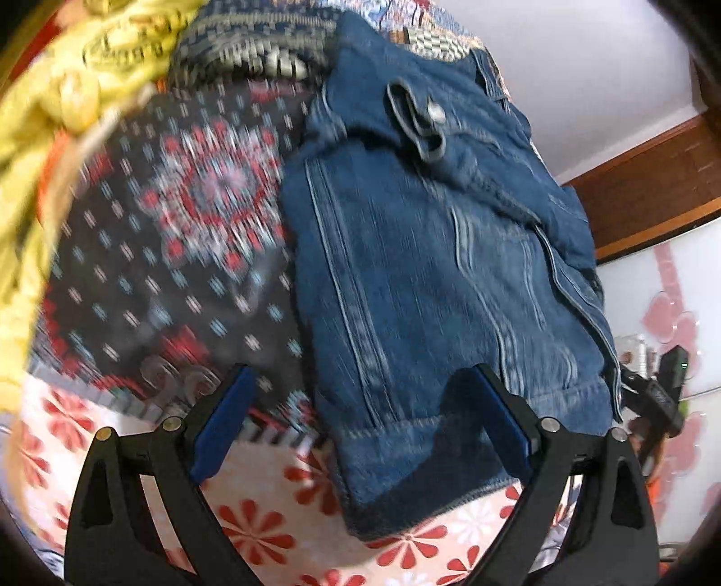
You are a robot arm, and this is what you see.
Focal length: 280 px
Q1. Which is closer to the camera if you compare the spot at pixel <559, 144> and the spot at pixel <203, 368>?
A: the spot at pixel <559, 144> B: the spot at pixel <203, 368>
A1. B: the spot at pixel <203, 368>

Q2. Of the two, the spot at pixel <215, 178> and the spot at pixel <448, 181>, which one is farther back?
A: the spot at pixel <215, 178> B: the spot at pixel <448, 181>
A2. B: the spot at pixel <448, 181>

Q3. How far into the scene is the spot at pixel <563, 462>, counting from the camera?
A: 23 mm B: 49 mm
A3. B: 49 mm

